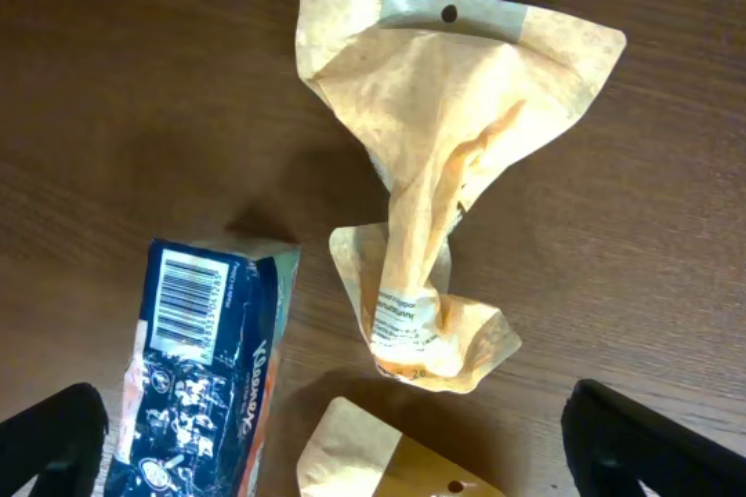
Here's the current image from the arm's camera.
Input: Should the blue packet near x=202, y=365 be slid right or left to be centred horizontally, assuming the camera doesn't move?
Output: right
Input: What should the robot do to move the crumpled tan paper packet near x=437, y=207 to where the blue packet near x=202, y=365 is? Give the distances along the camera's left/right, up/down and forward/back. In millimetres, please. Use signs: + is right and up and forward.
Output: (-102, -68, 2)
